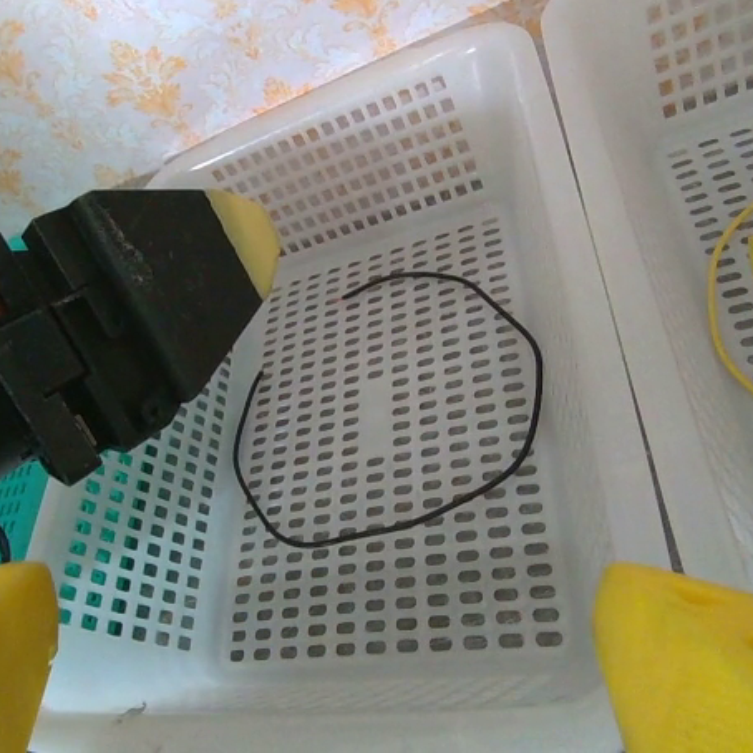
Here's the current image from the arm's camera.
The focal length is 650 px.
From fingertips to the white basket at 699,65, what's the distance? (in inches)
15.0
